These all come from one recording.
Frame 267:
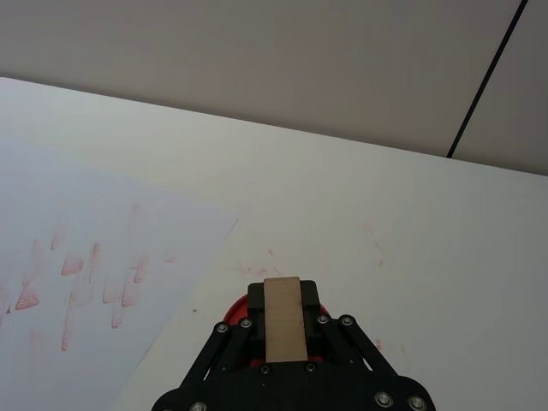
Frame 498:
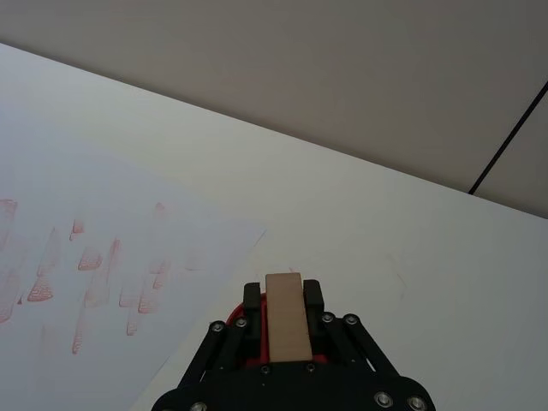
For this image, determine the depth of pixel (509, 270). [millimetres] 278mm
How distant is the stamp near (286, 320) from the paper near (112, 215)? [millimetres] 160mm
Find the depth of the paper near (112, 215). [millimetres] 239mm
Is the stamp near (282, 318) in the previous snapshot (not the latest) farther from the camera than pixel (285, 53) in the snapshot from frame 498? no
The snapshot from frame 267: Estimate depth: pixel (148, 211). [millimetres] 259mm
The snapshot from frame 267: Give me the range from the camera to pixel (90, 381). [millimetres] 172mm
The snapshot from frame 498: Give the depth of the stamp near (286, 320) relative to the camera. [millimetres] 144mm
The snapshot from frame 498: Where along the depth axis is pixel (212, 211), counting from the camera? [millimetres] 261mm
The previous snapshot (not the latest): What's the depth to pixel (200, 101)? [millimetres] 386mm
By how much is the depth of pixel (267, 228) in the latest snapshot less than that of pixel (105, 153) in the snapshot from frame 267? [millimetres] 45mm
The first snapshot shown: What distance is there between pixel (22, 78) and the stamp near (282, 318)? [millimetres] 468mm
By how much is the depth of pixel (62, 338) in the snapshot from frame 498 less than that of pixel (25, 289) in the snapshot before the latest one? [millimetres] 29mm
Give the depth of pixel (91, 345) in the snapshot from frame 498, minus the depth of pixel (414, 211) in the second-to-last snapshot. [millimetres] -110mm
